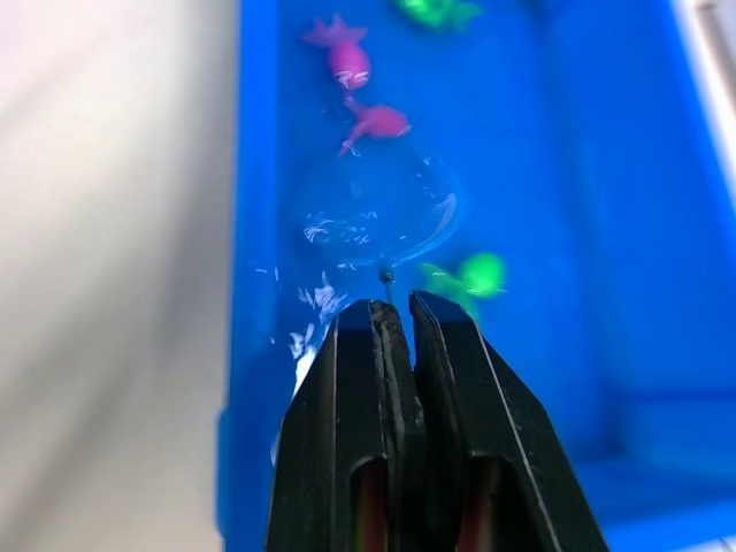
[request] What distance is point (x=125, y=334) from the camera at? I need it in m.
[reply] 0.163 m
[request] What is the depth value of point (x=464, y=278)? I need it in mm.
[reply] 191 mm
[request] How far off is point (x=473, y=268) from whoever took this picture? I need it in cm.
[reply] 19.2 cm
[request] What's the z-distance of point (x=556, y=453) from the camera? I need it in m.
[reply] 0.057 m
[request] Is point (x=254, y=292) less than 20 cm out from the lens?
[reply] yes
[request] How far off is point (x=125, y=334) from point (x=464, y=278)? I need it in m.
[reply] 0.133 m
